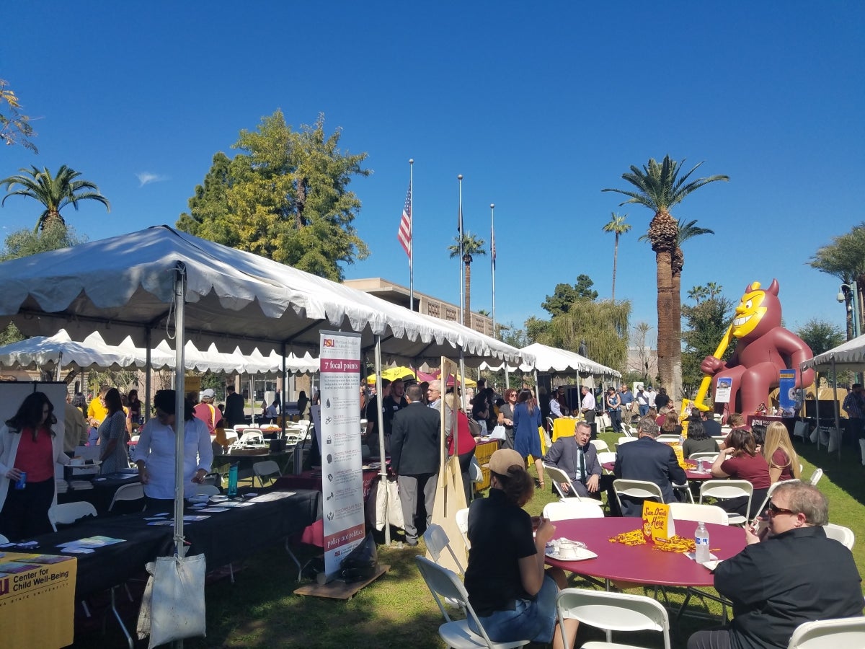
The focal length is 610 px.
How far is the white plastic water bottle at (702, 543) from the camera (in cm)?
352.1
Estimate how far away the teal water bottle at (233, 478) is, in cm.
536.3
